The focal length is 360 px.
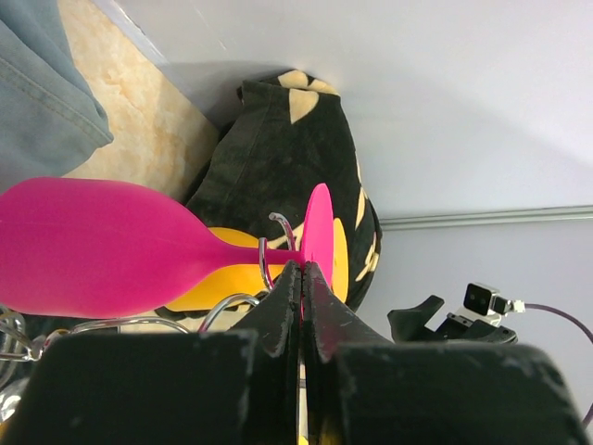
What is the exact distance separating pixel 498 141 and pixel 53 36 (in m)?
0.678

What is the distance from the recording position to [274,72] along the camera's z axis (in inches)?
20.08

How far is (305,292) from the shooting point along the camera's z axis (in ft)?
0.365

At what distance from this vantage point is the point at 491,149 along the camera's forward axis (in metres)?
0.695

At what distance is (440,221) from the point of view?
1042mm

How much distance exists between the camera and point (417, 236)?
3.500 feet

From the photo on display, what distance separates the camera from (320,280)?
119mm

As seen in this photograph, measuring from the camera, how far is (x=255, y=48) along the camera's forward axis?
46.6 centimetres

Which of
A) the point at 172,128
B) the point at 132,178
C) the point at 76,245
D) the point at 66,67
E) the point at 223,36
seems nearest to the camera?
the point at 76,245

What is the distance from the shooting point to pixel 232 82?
525 mm

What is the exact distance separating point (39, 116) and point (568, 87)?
2.113 feet

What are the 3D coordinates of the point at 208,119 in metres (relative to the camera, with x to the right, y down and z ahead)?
(-0.149, -0.168, 0.584)

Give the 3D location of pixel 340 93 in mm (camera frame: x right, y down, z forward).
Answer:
(60, -198, 552)

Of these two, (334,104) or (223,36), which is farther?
(334,104)

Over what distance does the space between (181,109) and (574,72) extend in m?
0.547

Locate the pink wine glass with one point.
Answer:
(93, 245)

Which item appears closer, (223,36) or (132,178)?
(132,178)

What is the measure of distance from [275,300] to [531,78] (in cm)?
56.8
